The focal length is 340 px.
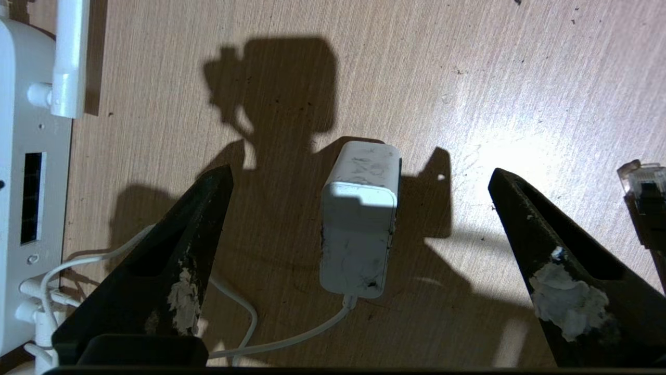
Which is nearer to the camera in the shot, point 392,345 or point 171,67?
point 392,345

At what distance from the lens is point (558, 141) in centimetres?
16.6

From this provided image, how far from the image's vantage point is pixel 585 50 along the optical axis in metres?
0.16

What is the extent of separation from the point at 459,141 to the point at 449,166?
1.4 centimetres

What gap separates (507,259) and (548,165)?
0.169 ft

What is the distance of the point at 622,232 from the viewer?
0.549ft

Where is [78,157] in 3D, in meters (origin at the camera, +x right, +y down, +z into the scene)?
(-0.176, -0.024, 0.229)

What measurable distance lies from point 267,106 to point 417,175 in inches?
3.71

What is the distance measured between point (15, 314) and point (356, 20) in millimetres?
291

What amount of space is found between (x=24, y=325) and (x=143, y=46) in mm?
209

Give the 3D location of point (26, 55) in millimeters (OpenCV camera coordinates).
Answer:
(-173, -76, 188)

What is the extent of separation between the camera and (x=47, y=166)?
0.716 ft

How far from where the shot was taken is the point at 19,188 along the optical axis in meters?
0.21

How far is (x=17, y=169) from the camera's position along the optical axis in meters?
0.20

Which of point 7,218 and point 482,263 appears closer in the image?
point 482,263

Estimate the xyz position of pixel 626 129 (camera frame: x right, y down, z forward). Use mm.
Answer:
(138, -30, 159)

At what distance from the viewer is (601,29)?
0.518ft

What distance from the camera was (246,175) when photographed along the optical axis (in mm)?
203

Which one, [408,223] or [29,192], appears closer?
[408,223]

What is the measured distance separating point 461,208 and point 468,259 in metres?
0.03

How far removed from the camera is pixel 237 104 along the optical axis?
0.662 feet
